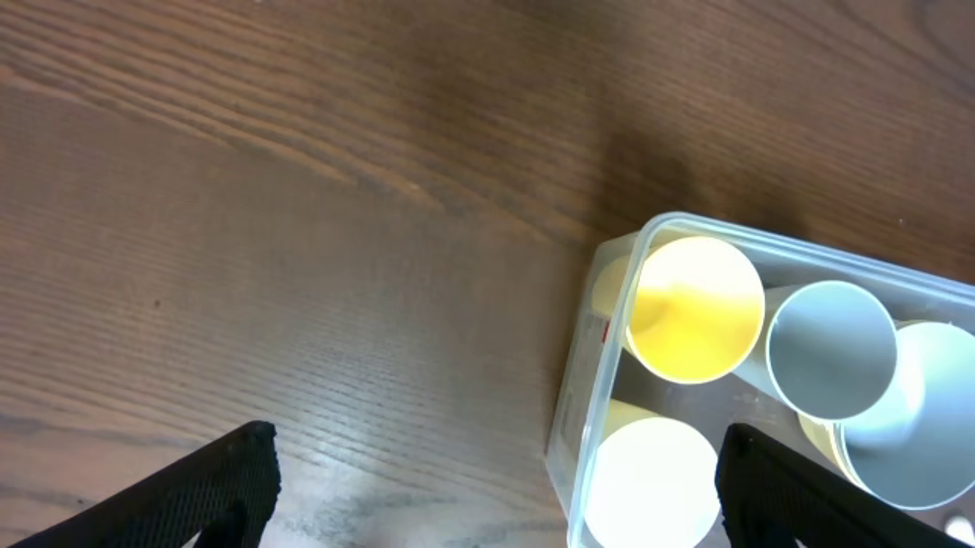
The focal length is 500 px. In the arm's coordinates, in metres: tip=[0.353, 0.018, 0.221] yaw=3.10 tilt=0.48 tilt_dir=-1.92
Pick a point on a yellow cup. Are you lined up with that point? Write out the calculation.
Yellow cup: at (698, 305)
Spot straight below the gripper: (434, 324)
Offset right in the picture ≈ 0.157 m
Offset up in the picture ≈ 0.017 m
Picture right, in the arm's axes = (cos(yaw), sin(yaw)) = (cos(3.10), sin(3.10)) = (-0.999, 0.042)
Picture up, in the arm's axes = (-sin(yaw), cos(yaw)) = (-0.042, -0.999)
Move = offset right × picture right + offset up × picture up = 0.157 × (-0.999, 0.042) + 0.017 × (-0.042, -0.999) = (-0.158, -0.010) m
Goal = tip + move = (0.353, 0.018) + (-0.158, -0.010) = (0.195, 0.008) m
Length of the move = √((-0.158)² + (-0.010)²) = 0.158 m
Lined up (within 0.02 m)? 0.158 ≥ 0.02, so no
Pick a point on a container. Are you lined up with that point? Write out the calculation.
Container: at (919, 296)
Spot straight below the gripper: (434, 324)
Offset right in the picture ≈ 0.261 m
Offset up in the picture ≈ 0.024 m
Picture right, in the arm's axes = (cos(yaw), sin(yaw)) = (cos(3.10), sin(3.10)) = (-0.999, 0.042)
Picture up, in the arm's axes = (-sin(yaw), cos(yaw)) = (-0.042, -0.999)
Move = offset right × picture right + offset up × picture up = 0.261 × (-0.999, 0.042) + 0.024 × (-0.042, -0.999) = (-0.262, -0.013) m
Goal = tip + move = (0.353, 0.018) + (-0.262, -0.013) = (0.091, 0.005) m
Length of the move = √((-0.262)² + (-0.013)²) = 0.262 m
Lined up (within 0.02 m)? 0.262 ≥ 0.02, so no
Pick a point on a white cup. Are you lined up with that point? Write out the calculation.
White cup: at (820, 364)
Spot straight below the gripper: (434, 324)
Offset right in the picture ≈ 0.229 m
Offset up in the picture ≈ -0.018 m
Picture right, in the arm's axes = (cos(yaw), sin(yaw)) = (cos(3.10), sin(3.10)) = (-0.999, 0.042)
Picture up, in the arm's axes = (-sin(yaw), cos(yaw)) = (-0.042, -0.999)
Move = offset right × picture right + offset up × picture up = 0.229 × (-0.999, 0.042) + (-0.018) × (-0.042, -0.999) = (-0.228, 0.028) m
Goal = tip + move = (0.353, 0.018) + (-0.228, 0.028) = (0.125, 0.046) m
Length of the move = √((-0.228)² + 0.028²) = 0.230 m
Lined up (within 0.02 m)? 0.230 ≥ 0.02, so no
